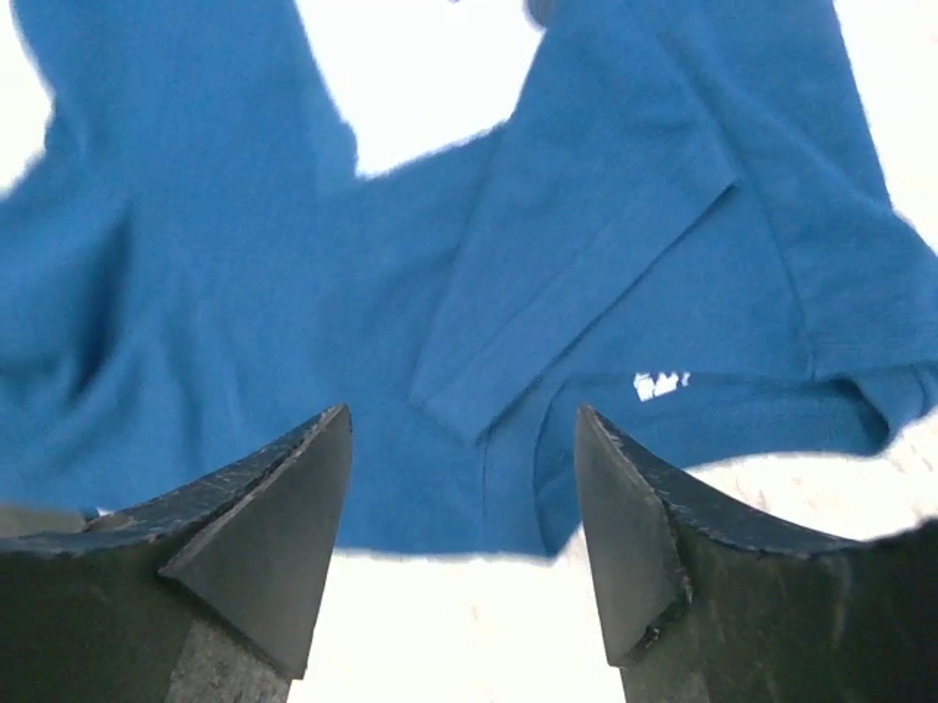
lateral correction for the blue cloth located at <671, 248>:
Right.
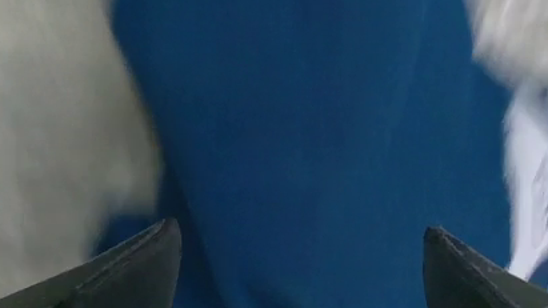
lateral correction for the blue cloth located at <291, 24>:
Left.
